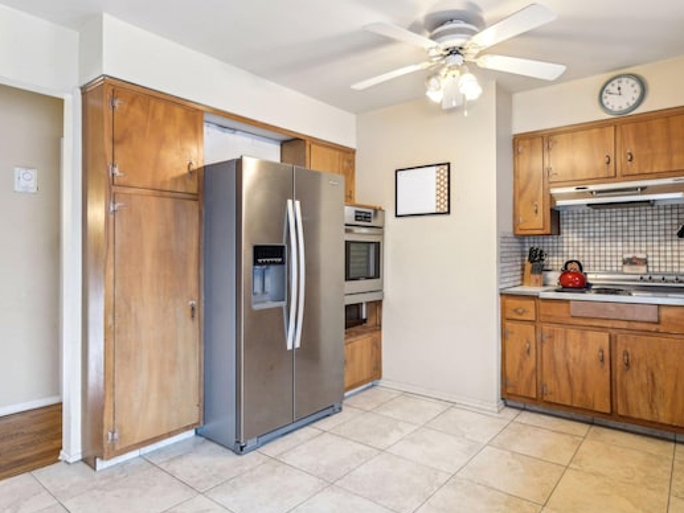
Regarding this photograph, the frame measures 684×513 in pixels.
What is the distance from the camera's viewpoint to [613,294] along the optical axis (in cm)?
296

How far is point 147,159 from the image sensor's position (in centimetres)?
267

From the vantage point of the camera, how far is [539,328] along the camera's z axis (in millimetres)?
3216

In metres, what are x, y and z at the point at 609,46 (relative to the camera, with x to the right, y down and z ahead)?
(1.68, -1.32, 2.70)

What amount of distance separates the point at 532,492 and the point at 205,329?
6.89ft

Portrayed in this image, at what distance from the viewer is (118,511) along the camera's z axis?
2.13 metres

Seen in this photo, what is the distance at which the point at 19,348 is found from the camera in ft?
11.4

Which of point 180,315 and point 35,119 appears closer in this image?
point 180,315

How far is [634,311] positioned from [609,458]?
936 mm

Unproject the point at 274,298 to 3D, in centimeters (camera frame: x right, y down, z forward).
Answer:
(-44, 27, 293)

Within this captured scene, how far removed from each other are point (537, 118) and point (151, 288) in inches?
121

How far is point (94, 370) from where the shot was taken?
99.8 inches

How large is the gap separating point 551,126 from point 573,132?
0.18 metres

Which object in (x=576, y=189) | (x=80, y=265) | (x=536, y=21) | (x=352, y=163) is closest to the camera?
(x=536, y=21)

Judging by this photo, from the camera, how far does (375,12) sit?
7.79 feet

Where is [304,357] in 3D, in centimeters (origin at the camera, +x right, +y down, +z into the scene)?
(-25, 69, 307)

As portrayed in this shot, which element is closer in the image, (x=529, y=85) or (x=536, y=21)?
(x=536, y=21)

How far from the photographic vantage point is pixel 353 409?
3.44 meters

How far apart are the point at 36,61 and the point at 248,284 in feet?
5.55

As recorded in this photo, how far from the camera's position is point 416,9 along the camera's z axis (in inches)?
91.6

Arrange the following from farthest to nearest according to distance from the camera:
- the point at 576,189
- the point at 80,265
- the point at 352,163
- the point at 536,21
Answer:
the point at 352,163, the point at 576,189, the point at 80,265, the point at 536,21

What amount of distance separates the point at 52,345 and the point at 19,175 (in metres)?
1.34
